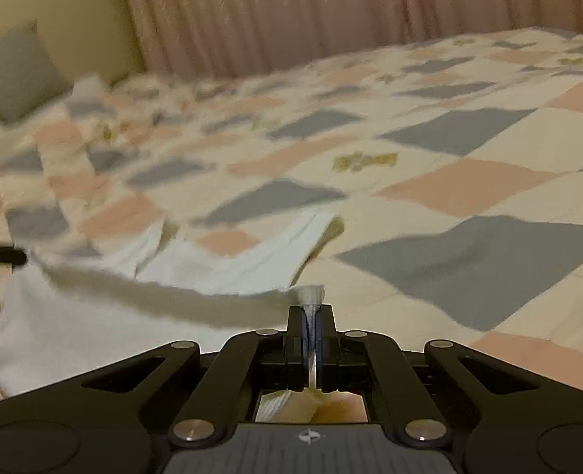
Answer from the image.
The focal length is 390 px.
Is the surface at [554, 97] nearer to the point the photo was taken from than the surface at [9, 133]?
yes

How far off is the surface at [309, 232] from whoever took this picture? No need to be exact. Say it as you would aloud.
thirty-three centimetres

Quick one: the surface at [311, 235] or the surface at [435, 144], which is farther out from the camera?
the surface at [435, 144]

